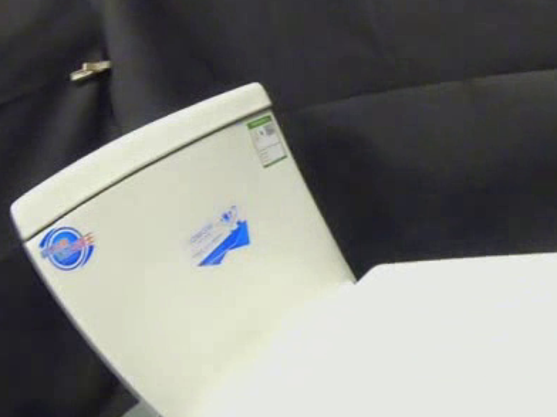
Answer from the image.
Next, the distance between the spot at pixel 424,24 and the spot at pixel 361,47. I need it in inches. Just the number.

5.1

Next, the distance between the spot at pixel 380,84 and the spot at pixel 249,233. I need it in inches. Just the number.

16.0

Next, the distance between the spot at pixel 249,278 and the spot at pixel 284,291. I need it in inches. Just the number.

2.1

